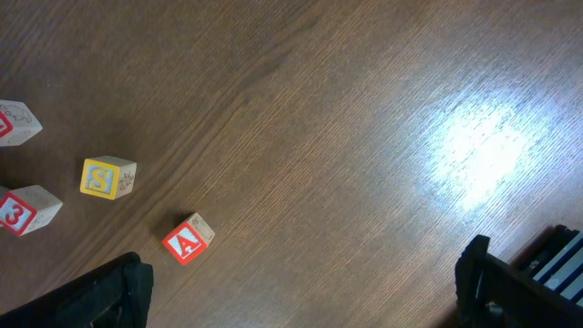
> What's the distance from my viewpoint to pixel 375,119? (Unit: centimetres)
About 28.4cm.
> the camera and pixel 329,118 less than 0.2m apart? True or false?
False
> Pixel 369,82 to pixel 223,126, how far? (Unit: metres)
About 0.144m apart.
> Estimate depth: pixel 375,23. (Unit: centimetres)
Estimated at 27.3cm.
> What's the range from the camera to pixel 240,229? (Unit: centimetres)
29.4cm or so.
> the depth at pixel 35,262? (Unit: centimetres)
29.2cm.
